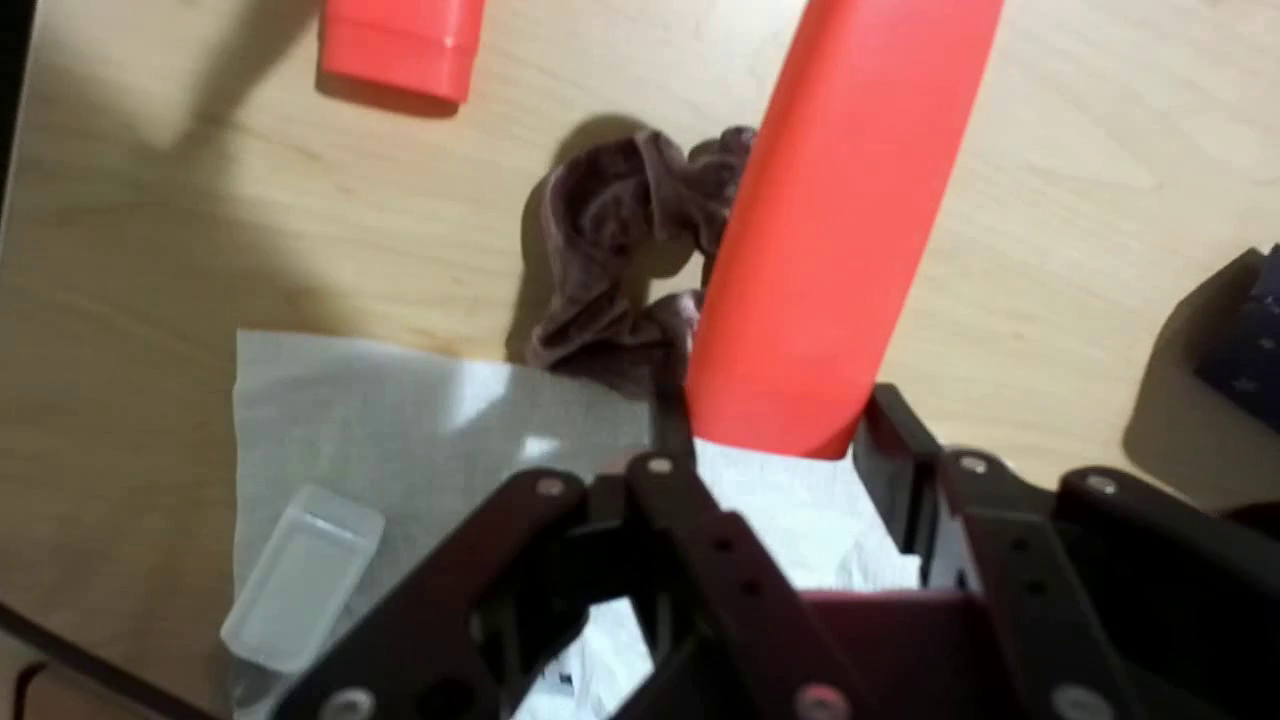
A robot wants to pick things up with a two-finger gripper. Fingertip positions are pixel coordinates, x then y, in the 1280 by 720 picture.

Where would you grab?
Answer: [[234, 537], [382, 597]]

